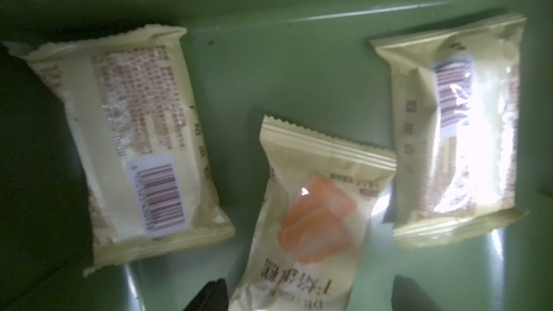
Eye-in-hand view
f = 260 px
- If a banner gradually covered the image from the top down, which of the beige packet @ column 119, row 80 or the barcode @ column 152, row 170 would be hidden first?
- the beige packet
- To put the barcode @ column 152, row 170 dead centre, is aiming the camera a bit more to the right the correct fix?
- no
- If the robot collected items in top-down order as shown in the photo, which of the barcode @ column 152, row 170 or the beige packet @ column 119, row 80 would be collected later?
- the barcode
